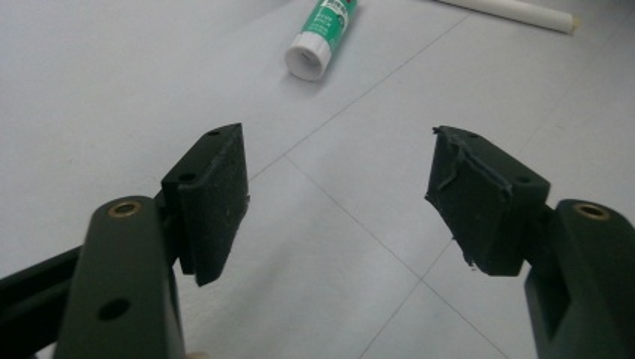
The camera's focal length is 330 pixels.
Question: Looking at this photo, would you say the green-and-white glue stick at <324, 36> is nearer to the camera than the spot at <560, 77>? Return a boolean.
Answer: True

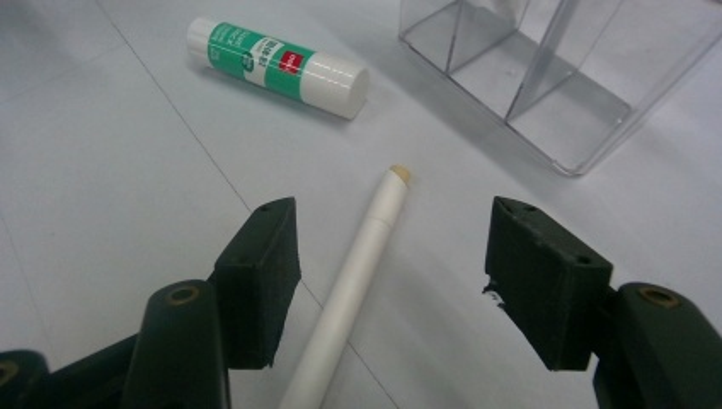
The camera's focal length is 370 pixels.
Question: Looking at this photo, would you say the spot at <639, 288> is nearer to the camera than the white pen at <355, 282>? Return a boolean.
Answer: True

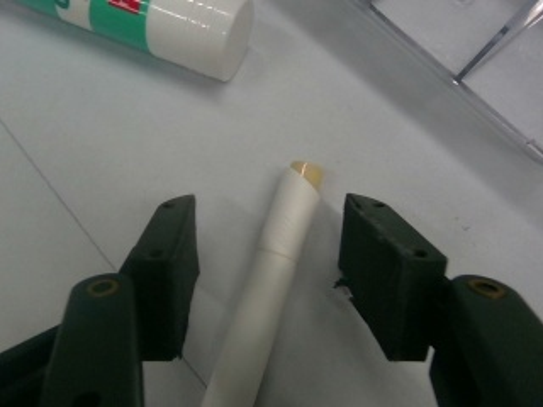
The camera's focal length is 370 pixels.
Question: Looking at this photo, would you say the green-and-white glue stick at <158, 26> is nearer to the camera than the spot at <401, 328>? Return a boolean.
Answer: False

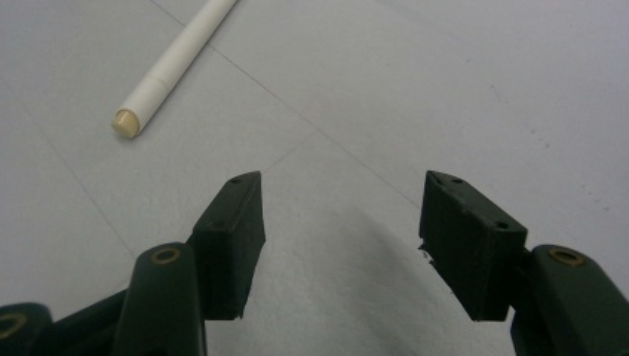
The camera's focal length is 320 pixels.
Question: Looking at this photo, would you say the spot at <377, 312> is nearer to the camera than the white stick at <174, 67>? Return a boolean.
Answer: True

